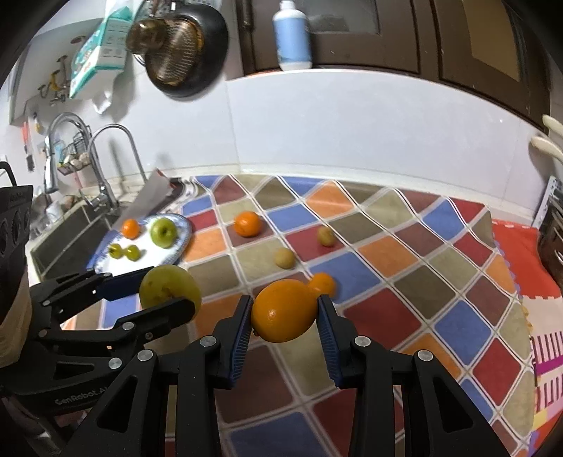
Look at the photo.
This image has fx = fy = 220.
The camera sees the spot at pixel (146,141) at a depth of 47.2cm.
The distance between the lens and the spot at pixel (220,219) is 38.5cm.
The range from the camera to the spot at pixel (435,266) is 25.1cm.
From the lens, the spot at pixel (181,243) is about 32.1cm away.
